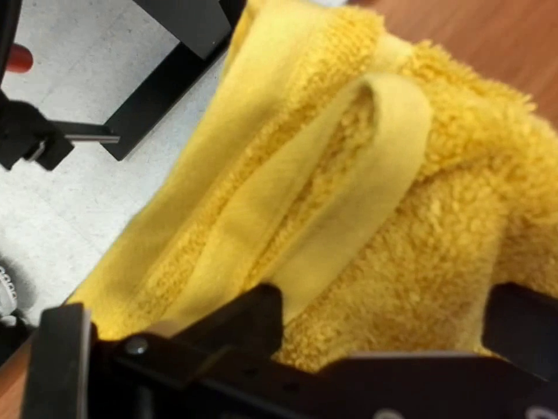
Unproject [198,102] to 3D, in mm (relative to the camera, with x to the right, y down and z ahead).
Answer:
(-166, -221, 888)

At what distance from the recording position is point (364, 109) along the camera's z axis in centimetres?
11.8

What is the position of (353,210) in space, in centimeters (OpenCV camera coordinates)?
(2.2, 0.0, 12.3)

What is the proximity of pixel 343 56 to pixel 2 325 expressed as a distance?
1090mm

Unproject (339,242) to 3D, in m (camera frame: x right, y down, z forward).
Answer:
(0.018, 0.010, 0.127)

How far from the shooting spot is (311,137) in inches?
4.83

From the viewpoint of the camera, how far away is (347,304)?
13.2 cm

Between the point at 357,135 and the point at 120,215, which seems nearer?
the point at 357,135

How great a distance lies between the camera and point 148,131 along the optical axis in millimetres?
877

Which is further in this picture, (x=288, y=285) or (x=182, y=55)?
(x=182, y=55)

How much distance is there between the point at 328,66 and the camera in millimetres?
124

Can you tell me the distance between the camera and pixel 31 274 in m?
0.967

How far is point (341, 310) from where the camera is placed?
134 millimetres

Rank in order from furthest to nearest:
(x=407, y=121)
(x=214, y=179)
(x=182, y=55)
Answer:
(x=182, y=55) > (x=214, y=179) > (x=407, y=121)

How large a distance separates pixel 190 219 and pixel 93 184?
2.847 ft

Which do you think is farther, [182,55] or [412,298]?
[182,55]

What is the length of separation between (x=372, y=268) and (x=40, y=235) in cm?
98.7

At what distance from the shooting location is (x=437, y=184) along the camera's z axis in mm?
121

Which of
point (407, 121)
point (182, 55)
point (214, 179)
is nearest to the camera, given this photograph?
point (407, 121)

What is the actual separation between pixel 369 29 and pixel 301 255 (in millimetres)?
69

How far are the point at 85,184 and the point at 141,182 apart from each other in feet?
0.391

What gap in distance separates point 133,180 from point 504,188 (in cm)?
88.7

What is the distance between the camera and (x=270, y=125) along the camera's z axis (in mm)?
130
